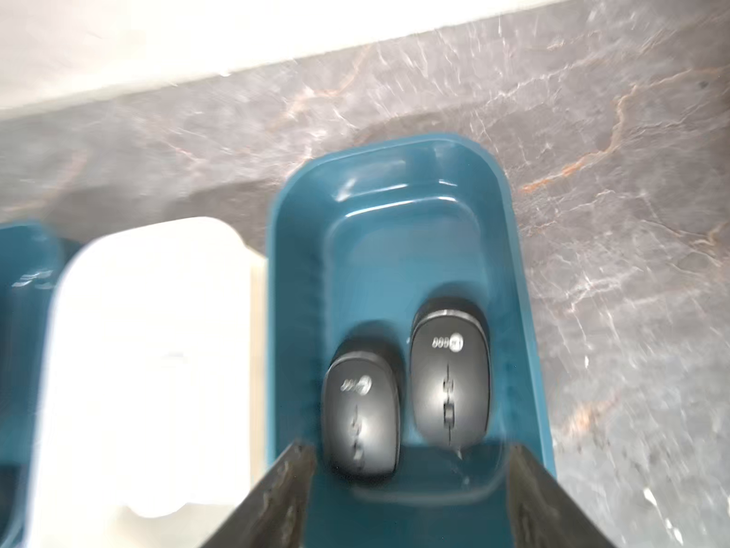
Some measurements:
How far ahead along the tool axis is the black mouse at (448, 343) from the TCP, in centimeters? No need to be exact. 11
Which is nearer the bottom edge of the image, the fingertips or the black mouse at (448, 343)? the fingertips
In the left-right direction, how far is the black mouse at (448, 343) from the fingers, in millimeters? 23 right
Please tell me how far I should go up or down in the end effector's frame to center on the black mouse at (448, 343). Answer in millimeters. 44 down
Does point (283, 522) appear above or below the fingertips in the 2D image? below
